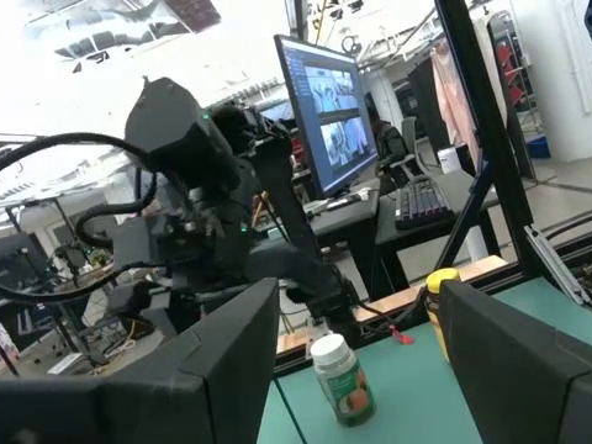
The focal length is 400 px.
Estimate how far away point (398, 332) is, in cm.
72.4
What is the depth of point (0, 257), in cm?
365.8
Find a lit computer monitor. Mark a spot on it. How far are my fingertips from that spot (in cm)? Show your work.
Where the fingertips would meet: at (361, 295), depth ≈ 11.0 cm
Lit computer monitor: at (323, 111), depth ≈ 112.5 cm
Ahead = object depth - fingertip depth = 112.5 - 11.0 = 101.5 cm
Right of the fingertips ≈ -1.2 cm
Down from the fingertips ≈ -34.0 cm
Distance = sqrt(ahead^2 + right^2 + down^2) = sqrt(101.5^2 + (-1.2)^2 + (-34.0)^2) = 107.0 cm
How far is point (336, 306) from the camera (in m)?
0.707
